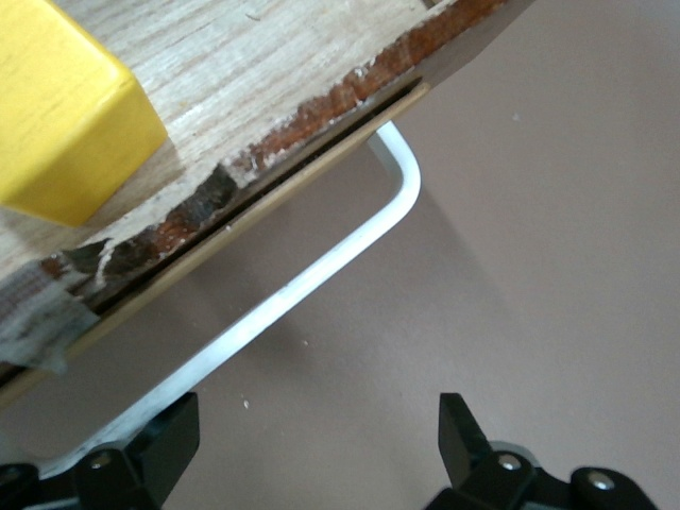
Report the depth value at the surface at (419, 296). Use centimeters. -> 29.6
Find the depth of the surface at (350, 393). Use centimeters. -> 27.9
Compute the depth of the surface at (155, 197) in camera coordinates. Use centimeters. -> 9.3
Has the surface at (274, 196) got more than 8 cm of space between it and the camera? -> Yes
